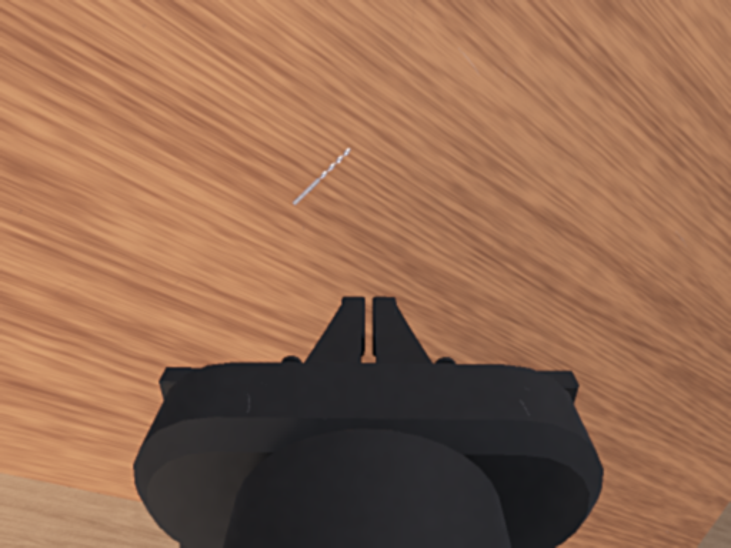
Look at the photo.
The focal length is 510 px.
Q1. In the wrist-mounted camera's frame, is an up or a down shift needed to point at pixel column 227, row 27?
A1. up

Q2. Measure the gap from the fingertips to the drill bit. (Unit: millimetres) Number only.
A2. 236

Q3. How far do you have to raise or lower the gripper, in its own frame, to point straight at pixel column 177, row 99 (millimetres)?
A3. up by 23

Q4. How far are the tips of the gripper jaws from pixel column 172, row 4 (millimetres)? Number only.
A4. 265

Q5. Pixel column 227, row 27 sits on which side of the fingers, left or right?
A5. left

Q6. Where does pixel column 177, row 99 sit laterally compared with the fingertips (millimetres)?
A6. left by 126

